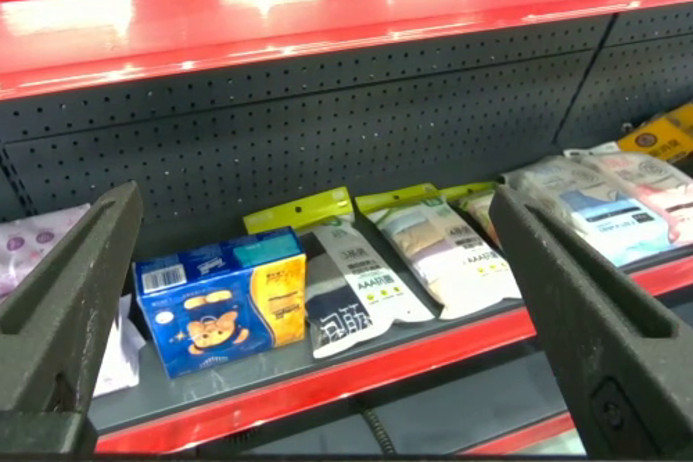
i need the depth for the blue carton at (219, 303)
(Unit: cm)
43.9 centimetres
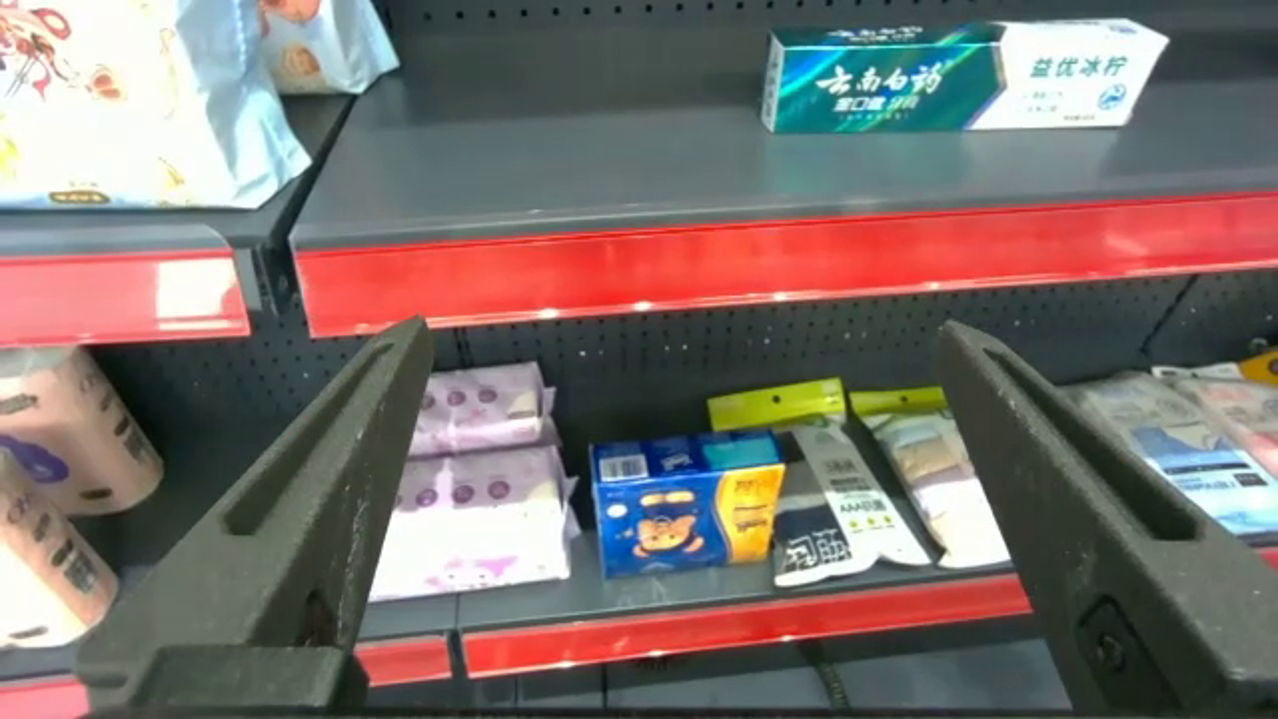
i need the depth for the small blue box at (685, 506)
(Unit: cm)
56.5 centimetres
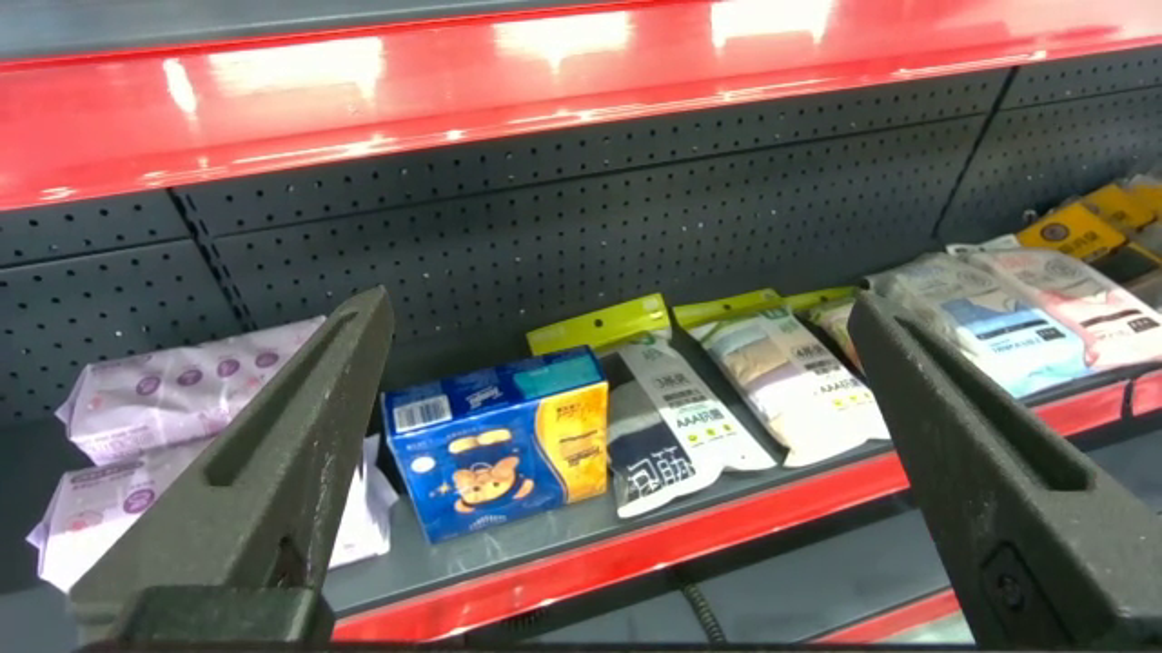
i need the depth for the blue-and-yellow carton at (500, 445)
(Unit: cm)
44.1 centimetres
